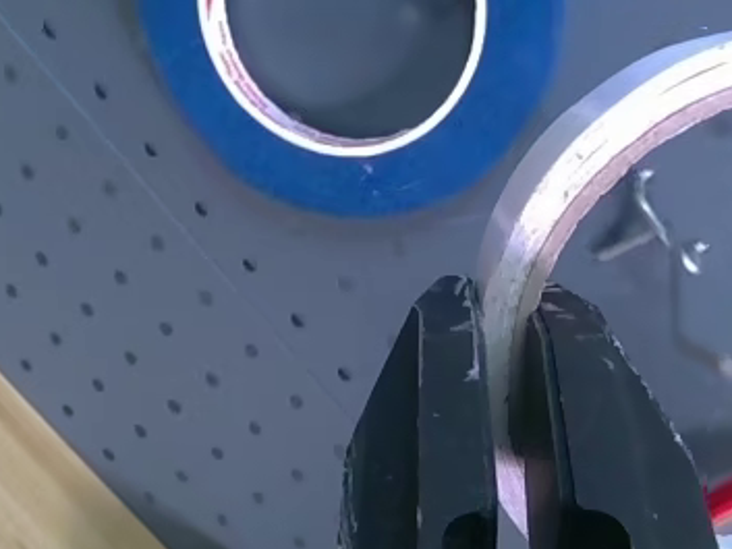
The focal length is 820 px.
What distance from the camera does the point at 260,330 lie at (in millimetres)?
291

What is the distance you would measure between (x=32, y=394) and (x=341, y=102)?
0.20 meters

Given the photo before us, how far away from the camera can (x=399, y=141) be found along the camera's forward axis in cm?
22.8

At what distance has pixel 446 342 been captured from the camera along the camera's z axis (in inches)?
4.06

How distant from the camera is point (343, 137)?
9.61 inches

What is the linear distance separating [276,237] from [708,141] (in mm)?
136

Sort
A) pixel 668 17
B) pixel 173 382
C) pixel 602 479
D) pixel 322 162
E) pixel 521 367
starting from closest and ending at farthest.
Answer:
pixel 602 479, pixel 521 367, pixel 668 17, pixel 322 162, pixel 173 382

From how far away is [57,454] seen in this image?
0.35m

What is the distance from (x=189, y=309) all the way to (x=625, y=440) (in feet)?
0.76

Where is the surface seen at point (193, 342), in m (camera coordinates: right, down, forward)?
(-0.061, 0.024, 0.305)

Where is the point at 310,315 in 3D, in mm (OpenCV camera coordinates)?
(-18, 14, 281)

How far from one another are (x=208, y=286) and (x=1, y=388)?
11.8 cm

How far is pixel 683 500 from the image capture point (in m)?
0.08

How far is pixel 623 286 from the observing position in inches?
9.27

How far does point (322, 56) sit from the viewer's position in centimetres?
23.8

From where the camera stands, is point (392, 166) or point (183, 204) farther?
point (183, 204)

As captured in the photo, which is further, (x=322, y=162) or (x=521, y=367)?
(x=322, y=162)

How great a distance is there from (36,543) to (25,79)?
6.85 inches

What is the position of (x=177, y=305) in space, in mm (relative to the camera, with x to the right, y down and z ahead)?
(-66, 11, 301)

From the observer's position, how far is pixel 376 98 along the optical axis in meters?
0.24

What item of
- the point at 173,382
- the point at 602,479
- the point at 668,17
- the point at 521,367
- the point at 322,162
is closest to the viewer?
the point at 602,479

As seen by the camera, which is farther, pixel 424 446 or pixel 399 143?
pixel 399 143

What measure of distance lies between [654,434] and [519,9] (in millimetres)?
145
